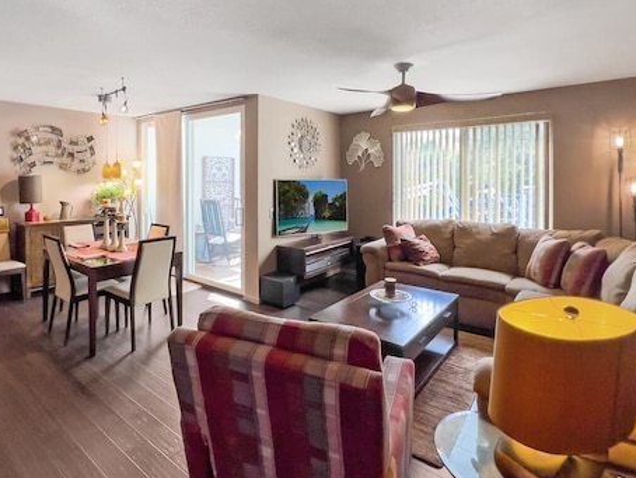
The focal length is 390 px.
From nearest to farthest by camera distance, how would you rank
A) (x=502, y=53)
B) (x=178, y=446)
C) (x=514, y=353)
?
(x=514, y=353)
(x=178, y=446)
(x=502, y=53)

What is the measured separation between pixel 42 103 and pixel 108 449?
14.2 ft

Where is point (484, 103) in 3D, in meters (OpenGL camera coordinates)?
(1.97, 1.67, -4.86)

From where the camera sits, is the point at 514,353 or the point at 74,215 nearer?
the point at 514,353

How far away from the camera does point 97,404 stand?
2472 millimetres

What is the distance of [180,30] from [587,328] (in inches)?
102

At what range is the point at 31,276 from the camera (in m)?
4.41

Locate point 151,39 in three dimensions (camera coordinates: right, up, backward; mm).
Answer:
(-1185, 1421, -2538)

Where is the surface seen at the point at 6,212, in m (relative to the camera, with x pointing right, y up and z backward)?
(-3.87, 0.33, -4.40)

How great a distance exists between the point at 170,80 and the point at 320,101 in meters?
2.01

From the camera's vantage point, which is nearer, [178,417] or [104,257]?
[178,417]

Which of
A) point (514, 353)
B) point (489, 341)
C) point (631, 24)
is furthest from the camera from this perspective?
point (489, 341)

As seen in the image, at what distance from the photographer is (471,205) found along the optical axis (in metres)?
5.10

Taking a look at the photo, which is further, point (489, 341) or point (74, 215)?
point (74, 215)

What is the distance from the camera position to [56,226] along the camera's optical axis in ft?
14.7

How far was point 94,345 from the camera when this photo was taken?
306cm

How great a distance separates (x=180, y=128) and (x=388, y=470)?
4886 mm

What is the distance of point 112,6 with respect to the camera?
2.00 meters

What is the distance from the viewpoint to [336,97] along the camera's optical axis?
4.70 meters

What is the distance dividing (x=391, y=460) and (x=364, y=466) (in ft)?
0.66

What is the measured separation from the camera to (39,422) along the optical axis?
2252 millimetres

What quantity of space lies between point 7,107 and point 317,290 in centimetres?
450

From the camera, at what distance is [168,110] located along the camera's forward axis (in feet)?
16.9
